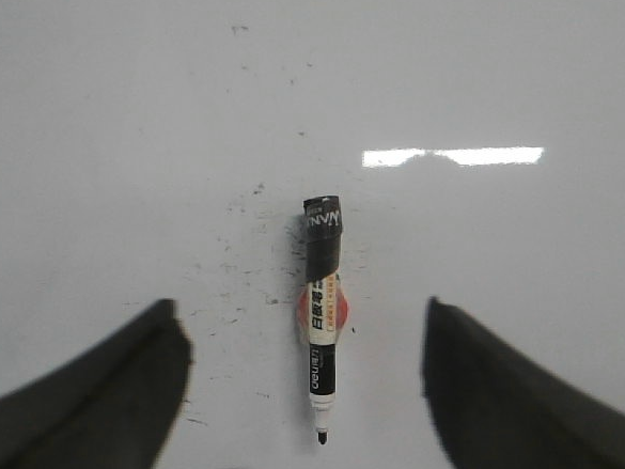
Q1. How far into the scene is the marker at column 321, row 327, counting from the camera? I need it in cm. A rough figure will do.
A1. about 29cm

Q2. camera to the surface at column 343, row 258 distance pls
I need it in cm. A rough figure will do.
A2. about 31cm

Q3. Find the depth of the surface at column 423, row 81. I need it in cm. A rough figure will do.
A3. about 30cm

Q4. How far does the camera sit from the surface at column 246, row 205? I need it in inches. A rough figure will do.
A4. about 12in

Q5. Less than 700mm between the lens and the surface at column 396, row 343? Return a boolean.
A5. true

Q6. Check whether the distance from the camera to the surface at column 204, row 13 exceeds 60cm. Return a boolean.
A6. false

